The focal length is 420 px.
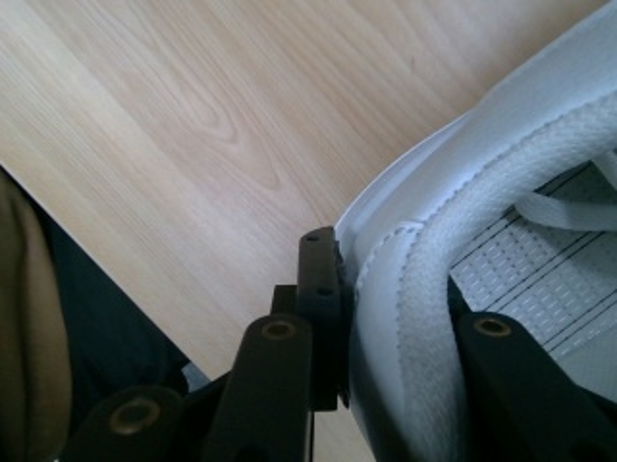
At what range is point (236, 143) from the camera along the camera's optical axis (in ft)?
0.81

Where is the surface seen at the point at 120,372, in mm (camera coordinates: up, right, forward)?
(-124, -165, 372)

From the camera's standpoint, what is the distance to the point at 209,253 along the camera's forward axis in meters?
0.26

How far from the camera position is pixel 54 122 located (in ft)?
0.84

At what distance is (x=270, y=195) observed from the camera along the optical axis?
0.819 feet

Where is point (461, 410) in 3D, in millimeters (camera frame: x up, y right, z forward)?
(-28, 24, 64)

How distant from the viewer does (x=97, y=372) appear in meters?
0.37

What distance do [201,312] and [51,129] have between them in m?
0.14

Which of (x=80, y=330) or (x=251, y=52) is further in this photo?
(x=80, y=330)

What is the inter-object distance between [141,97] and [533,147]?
0.23 m

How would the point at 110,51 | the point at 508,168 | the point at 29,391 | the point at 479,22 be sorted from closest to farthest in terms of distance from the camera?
the point at 508,168 < the point at 479,22 < the point at 110,51 < the point at 29,391

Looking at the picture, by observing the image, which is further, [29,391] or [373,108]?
[29,391]

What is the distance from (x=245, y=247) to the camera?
0.842ft

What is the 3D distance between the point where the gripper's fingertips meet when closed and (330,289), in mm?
30

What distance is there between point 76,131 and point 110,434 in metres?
0.25

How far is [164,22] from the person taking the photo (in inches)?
9.43

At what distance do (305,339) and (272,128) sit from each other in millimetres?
191

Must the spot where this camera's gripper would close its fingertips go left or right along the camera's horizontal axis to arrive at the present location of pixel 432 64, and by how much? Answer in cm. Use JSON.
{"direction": "right", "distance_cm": 5.6}

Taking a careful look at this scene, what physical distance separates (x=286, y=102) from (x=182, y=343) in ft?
0.54

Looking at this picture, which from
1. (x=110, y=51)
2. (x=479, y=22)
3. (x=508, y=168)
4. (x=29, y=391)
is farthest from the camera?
(x=29, y=391)

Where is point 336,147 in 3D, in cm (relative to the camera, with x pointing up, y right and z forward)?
(4.8, 1.6, 24.1)

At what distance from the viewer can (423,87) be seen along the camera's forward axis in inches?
9.05

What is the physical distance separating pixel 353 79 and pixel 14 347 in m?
0.32

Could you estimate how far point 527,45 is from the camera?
0.22 metres

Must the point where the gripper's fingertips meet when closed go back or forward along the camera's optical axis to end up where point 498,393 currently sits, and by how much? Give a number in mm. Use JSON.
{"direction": "back", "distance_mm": 57}

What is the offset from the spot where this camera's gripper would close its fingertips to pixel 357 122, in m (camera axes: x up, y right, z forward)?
(0.068, 0.015, 0.126)

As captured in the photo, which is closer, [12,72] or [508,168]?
[508,168]
